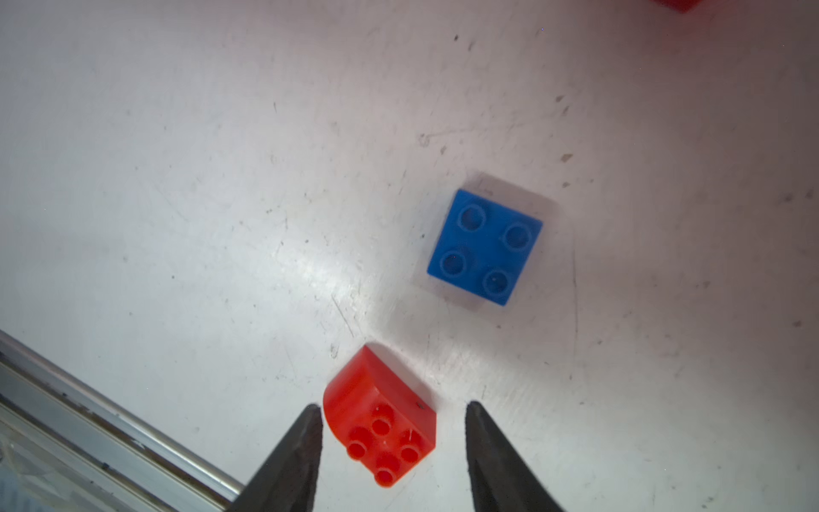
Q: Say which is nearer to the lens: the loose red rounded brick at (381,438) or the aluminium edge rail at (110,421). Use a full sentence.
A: Of the aluminium edge rail at (110,421) and the loose red rounded brick at (381,438), the one nearer the lens is the loose red rounded brick.
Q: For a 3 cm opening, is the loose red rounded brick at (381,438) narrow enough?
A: no
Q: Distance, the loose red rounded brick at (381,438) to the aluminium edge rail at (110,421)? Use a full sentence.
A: The direct distance between the loose red rounded brick at (381,438) and the aluminium edge rail at (110,421) works out to 17.9 cm.
